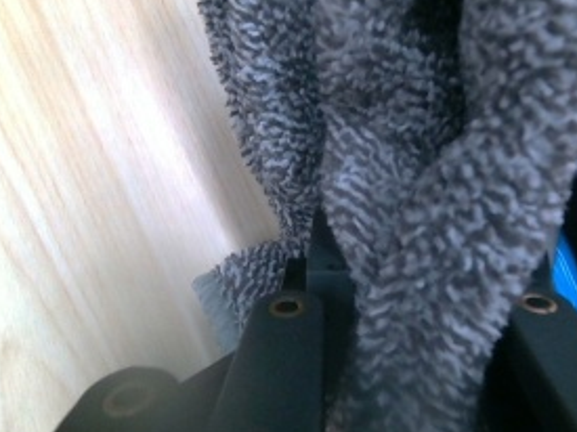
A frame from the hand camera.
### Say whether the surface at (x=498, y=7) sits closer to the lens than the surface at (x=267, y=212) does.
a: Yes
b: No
a

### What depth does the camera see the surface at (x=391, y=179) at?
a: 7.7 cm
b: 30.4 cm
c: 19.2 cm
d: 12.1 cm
a

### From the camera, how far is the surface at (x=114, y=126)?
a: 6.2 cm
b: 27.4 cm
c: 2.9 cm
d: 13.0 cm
d

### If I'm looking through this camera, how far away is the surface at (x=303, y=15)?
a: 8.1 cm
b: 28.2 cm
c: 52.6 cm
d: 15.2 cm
a

